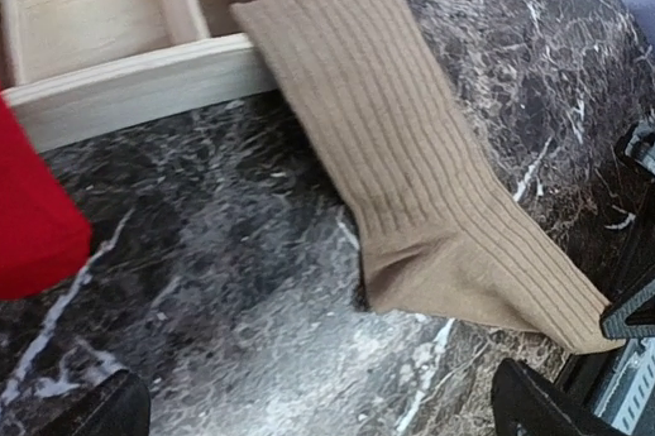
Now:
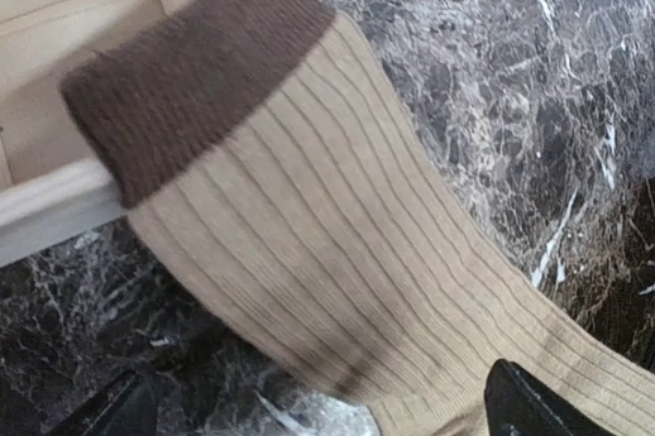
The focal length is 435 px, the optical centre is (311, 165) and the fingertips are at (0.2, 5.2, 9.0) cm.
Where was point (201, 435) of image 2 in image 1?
[298, 245]
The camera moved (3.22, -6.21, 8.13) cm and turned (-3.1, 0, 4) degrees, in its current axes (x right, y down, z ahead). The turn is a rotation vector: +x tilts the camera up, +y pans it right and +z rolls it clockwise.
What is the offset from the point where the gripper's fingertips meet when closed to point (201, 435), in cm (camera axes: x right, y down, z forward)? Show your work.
In image 1: (298, 245)
Lens distortion: too large to triangulate
Depth by eye ~ 12.0 cm
Right of the camera ~ -3.6 cm
Down from the camera ~ 8.8 cm
From the fingertips = (right, down, depth) - fingertips = (-3.6, 8.8, 12.0) - (0.2, 5.2, 9.0) = (-3.8, 3.6, 3.0) cm
Between the fingers? no
